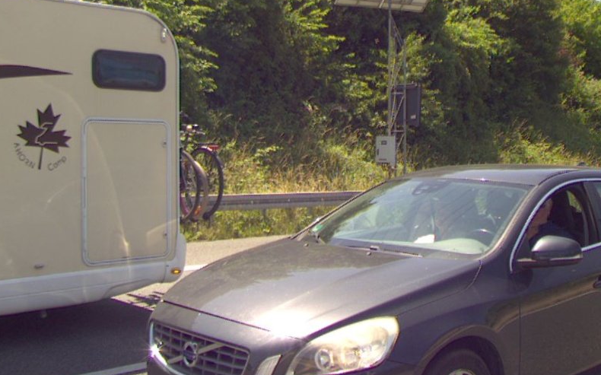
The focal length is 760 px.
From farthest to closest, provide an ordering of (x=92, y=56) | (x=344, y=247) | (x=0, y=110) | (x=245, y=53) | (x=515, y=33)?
1. (x=515, y=33)
2. (x=245, y=53)
3. (x=92, y=56)
4. (x=0, y=110)
5. (x=344, y=247)

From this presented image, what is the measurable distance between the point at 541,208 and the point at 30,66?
405cm

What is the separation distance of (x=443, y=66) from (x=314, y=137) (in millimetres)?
7342

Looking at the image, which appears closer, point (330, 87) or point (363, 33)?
point (330, 87)

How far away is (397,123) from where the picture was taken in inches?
825

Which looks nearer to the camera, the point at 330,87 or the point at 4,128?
the point at 4,128

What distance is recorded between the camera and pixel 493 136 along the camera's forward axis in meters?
29.2

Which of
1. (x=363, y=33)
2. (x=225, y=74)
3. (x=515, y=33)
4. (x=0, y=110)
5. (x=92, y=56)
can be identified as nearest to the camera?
(x=0, y=110)

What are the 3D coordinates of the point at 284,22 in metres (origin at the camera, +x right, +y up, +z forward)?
(-0.50, 5.22, 24.62)

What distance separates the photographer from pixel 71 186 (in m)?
6.29

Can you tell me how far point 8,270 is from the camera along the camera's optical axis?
5958 mm

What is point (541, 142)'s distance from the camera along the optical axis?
30.2 meters

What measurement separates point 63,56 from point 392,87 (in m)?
15.6

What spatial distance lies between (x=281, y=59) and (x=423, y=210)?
1826 centimetres

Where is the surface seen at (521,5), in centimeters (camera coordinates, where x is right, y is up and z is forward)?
(984, 779, 3335)

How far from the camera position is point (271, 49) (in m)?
23.6

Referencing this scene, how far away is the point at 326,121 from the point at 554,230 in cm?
1858

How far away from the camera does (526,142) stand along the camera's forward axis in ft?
98.1

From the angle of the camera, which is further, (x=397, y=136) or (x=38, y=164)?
(x=397, y=136)

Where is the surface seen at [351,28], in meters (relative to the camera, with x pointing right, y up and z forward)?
(1.86, 5.59, 27.42)

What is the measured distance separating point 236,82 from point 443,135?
26.2ft

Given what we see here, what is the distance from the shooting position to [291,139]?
2222cm

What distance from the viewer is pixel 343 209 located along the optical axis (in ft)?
17.0
